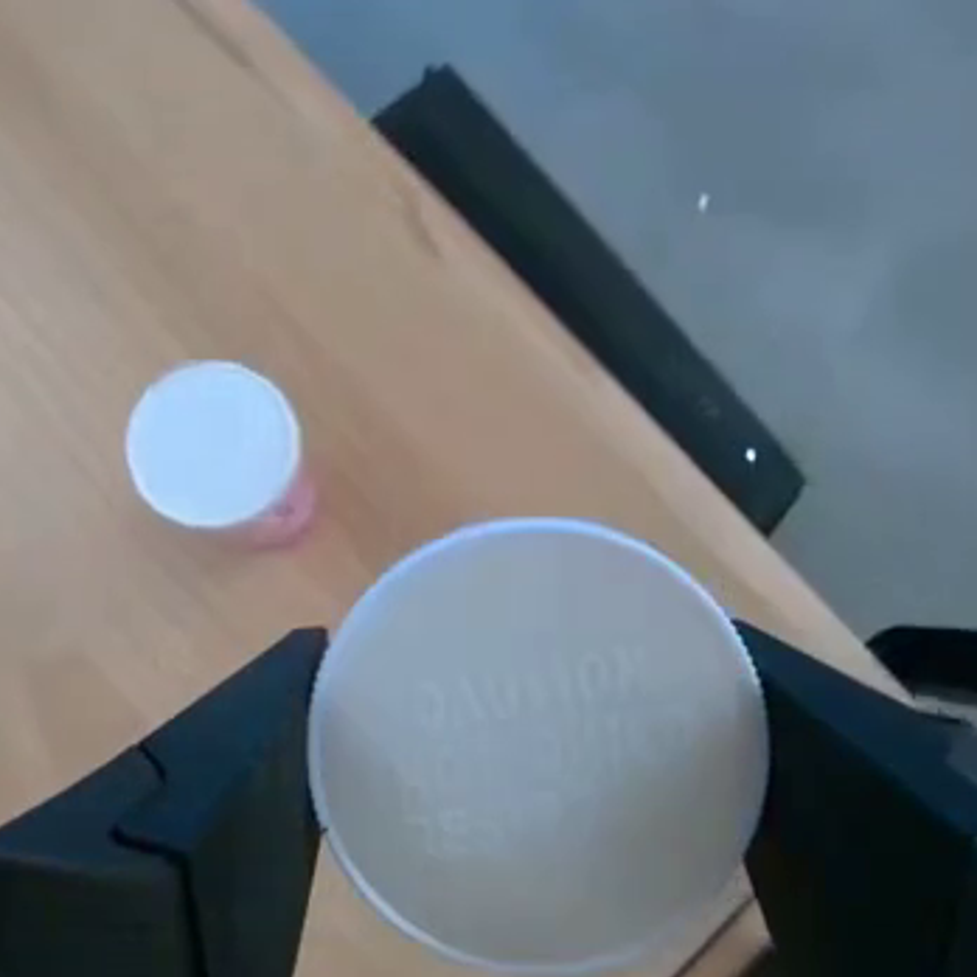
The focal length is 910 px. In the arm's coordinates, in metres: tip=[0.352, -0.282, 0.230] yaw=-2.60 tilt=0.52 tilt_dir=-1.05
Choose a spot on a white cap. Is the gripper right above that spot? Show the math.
White cap: at (540, 736)
Going straight down, the gripper lands at: (529, 661)
Gap right in the picture ≈ -0.001 m
Gap up in the picture ≈ -0.008 m
Picture right, in the arm's axes = (cos(yaw), sin(yaw)) = (cos(-2.60), sin(-2.60)) = (-0.857, -0.516)
Picture up, in the arm's axes = (-sin(yaw), cos(yaw)) = (0.516, -0.857)
Move = gap right · picture right + gap up · picture up = -0.001 · (-0.857, -0.516) + (-0.008) · (0.516, -0.857) = (-0.003, 0.007) m
Target = tip + move = (0.352, -0.282) + (-0.003, 0.007) = (0.349, -0.275) m
Distance to move = √((-0.003)² + 0.007²) = 0.008 m
Lined up (within 0.02 m)? 0.008 < 0.02, so yes
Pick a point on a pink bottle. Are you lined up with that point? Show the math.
Pink bottle: at (214, 447)
Going straight down, the gripper lands at: (529, 661)
Gap right in the picture ≈ -0.045 m
Gap up in the picture ≈ 0.032 m
Picture right, in the arm's axes = (cos(yaw), sin(yaw)) = (cos(-2.60), sin(-2.60)) = (-0.857, -0.516)
Picture up, in the arm's axes = (-sin(yaw), cos(yaw)) = (0.516, -0.857)
Move = gap right · picture right + gap up · picture up = -0.045 · (-0.857, -0.516) + 0.032 · (0.516, -0.857) = (0.055, -0.004) m
Target = tip + move = (0.352, -0.282) + (0.055, -0.004) = (0.407, -0.286) m
Distance to move = √(0.055² + (-0.004)²) = 0.055 m
Lined up (within 0.02 m)? 0.055 ≥ 0.02, so no
